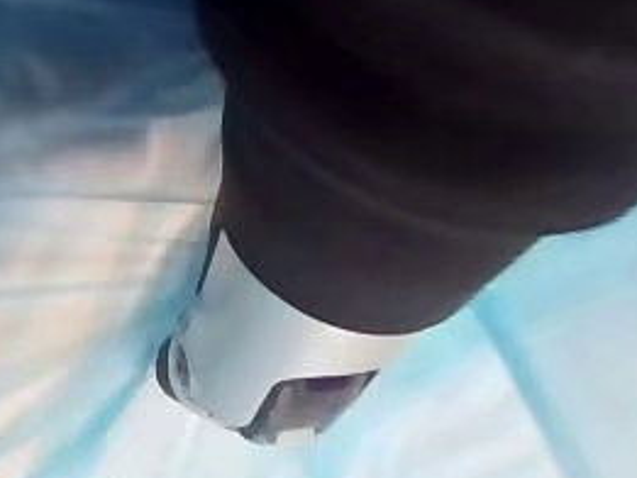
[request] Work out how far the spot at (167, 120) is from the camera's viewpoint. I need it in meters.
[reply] It's about 0.12m away.
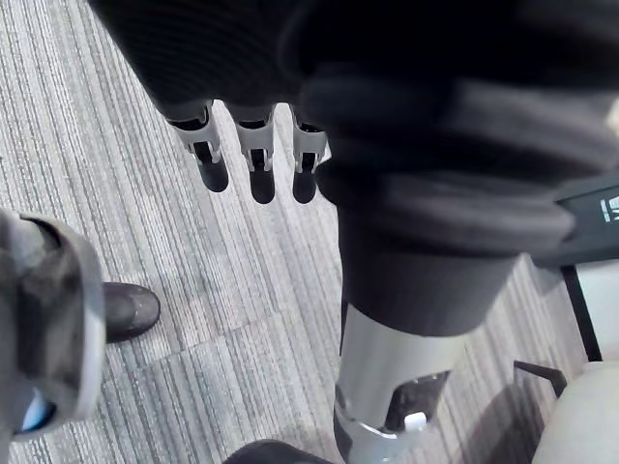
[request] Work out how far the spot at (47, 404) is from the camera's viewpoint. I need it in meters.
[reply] It's about 0.09m away.
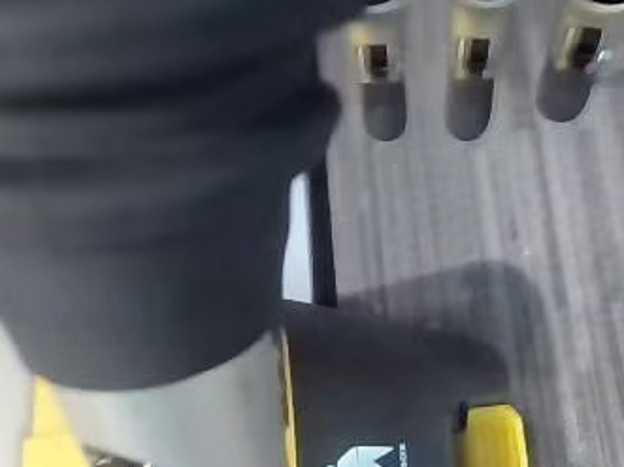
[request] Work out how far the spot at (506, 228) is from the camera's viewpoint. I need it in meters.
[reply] It's about 0.73m away.
